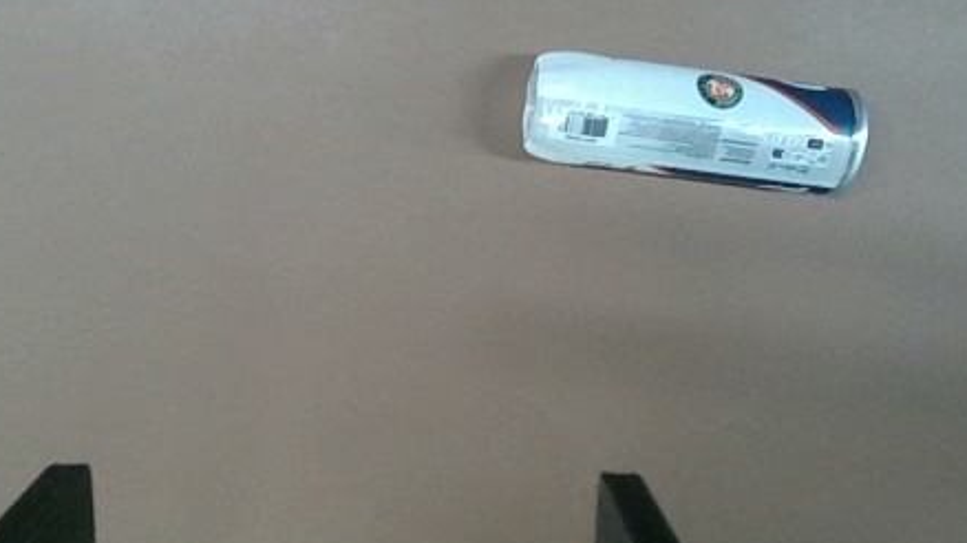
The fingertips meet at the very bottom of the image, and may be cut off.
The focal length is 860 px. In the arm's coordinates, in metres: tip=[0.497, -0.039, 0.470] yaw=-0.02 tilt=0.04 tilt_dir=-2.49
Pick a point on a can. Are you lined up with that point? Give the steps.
Can: pixel (696, 120)
Spot straight below the gripper: (409, 206)
Offset right in the image ~ 0.188 m
Offset up in the image ~ 0.062 m
Image right, in the arm's axes = (cos(yaw), sin(yaw)) = (cos(-0.02), sin(-0.02)) = (1.000, -0.020)
Image up, in the arm's axes = (-sin(yaw), cos(yaw)) = (0.020, 1.000)
Move = offset right * image right + offset up * image up = 0.188 * (1.000, -0.020) + 0.062 * (0.020, 1.000) = (0.189, 0.058) m
Target = tip + move = (0.497, -0.039) + (0.189, 0.058) = (0.686, 0.019) m
Distance to move = sqrt(0.189**2 + 0.058**2) = 0.198 m
Lined up (within 0.02 m)? 0.198 >= 0.02, so no
